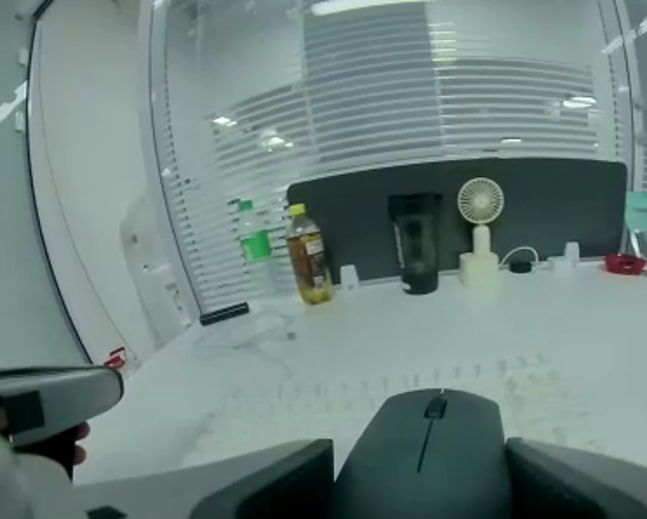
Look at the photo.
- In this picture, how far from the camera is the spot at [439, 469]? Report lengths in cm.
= 6.8
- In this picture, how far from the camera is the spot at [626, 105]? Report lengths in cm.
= 34.1
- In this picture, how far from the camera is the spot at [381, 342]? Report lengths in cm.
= 34.9
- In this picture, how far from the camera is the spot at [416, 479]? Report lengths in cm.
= 6.7
